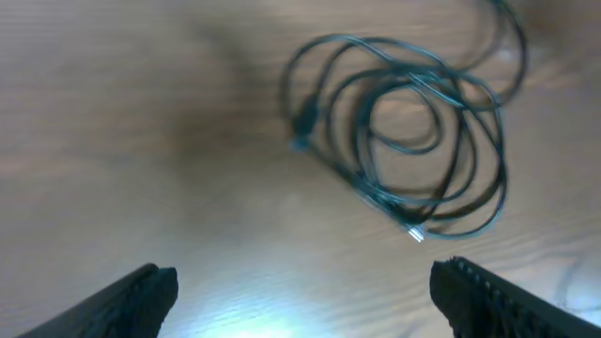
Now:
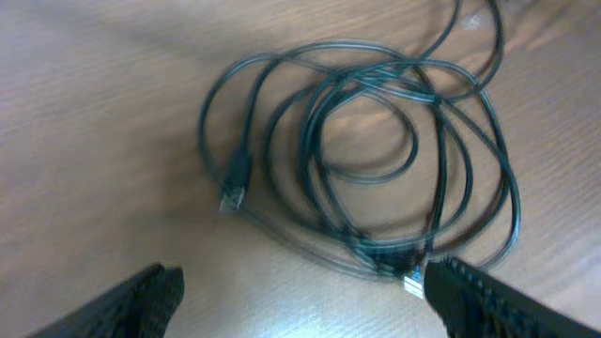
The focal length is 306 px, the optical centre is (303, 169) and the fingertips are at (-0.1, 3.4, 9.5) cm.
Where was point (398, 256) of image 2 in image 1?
[408, 212]
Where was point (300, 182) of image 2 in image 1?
[350, 140]
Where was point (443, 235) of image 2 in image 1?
[443, 208]
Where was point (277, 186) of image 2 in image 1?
[332, 138]
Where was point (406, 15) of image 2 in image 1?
[455, 35]
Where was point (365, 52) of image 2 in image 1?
[421, 55]
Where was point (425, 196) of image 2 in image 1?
[437, 176]
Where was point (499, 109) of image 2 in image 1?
[507, 127]
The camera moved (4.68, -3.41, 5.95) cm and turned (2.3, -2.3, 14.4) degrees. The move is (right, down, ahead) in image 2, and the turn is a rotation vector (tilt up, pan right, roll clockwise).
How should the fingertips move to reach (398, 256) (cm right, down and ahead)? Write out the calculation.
Same point in image 1: (408, 212)
Lens distortion: small
Corrected for the turn = (408, 212) rotated by (-2.3, 2.3, -14.4) degrees = (431, 196)
Shift in y = 196 − 256 = -60 px
Pixels from centre = 196 − 169 = 27 px
Depth = (focal length × move down − pixels from centre × move ahead) ÷ shift = (306 × (-3.41) − 27 × 5.95) ÷ (-60) = (-1043.46 − 160.65) ÷ (-60) = -1204.11 ÷ (-60) = 20.1 cm
Right of the camera = (x − centre x) × depth ÷ focal length = (398 − 303) × 20.1 ÷ 306 = 6.2 cm
Down from the camera = (y − centre y) × depth ÷ focal length = (256 − 169) × 20.1 ÷ 306 = 5.7 cm
From the fingertips = (right, down, depth) − fingertips = (6.2, 5.7, 20.1) − (-0.1, 3.4, 9.5) = (6.3, 2.3, 10.6) cm
Between the fingers? no
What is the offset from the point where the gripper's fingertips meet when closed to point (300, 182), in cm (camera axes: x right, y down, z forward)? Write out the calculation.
Same point in image 1: (350, 140)
Lens distortion: small
Corrected for the turn = (350, 140) rotated by (-2.3, 2.3, -14.4) degrees = (355, 140)
Shift in x = 355 − 300 = 55 px
Pixels from centre = 355 − 303 = 52 px
Depth = (focal length × move right − pixels from centre × move ahead) ÷ shift = (306 × 4.68 − 52 × 5.95) ÷ 55 = (1432.08 − 309.4) ÷ 55 = 1122.68 ÷ 55 = 20.4 cm
Right of the camera = (x − centre x) × depth ÷ focal length = (300 − 303) × 20.4 ÷ 306 = -0.2 cm
Down from the camera = (y − centre y) × depth ÷ focal length = (182 − 169) × 20.4 ÷ 306 = 0.9 cm
From the fingertips = (right, down, depth) − fingertips = (-0.2, 0.9, 20.4) − (-0.1, 3.4, 9.5) = (-0.1, -2.5, 10.9) cm
Between the fingers? no
